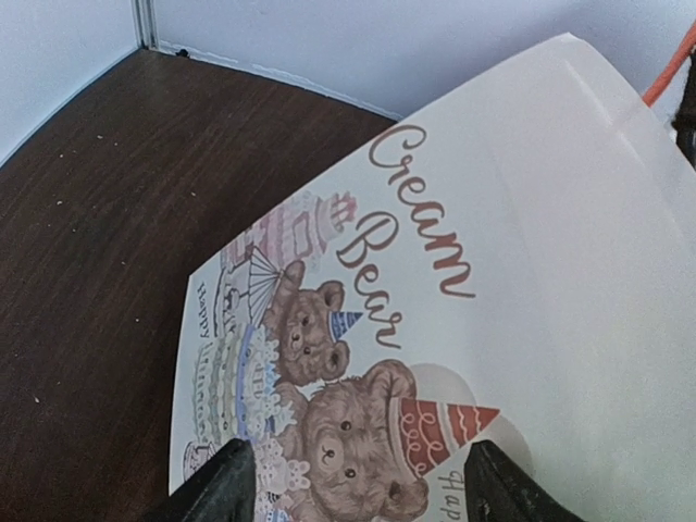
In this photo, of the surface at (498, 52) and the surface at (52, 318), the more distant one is the surface at (498, 52).
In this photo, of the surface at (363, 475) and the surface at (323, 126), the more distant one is the surface at (323, 126).
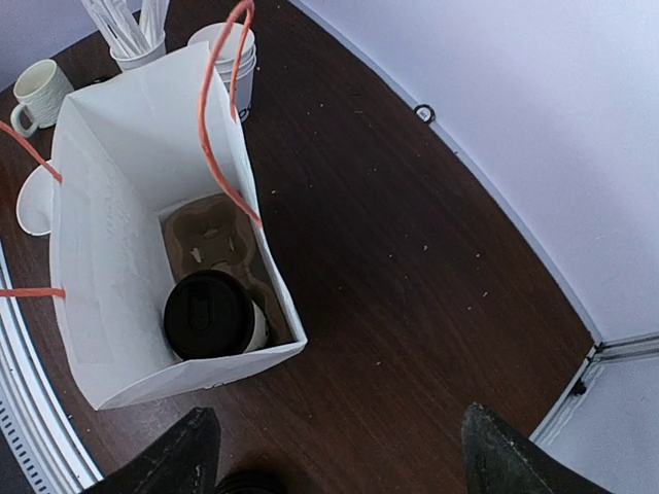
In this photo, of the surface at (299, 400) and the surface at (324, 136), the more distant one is the surface at (324, 136).
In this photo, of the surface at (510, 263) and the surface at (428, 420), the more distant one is the surface at (510, 263).
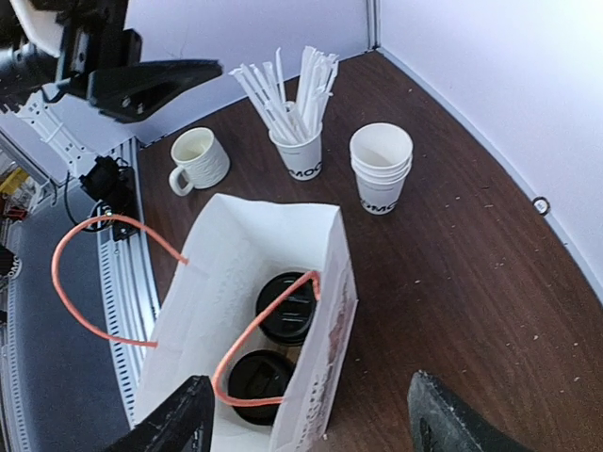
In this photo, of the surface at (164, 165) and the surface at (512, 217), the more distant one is the surface at (164, 165).
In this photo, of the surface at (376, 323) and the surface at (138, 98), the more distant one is the surface at (376, 323).
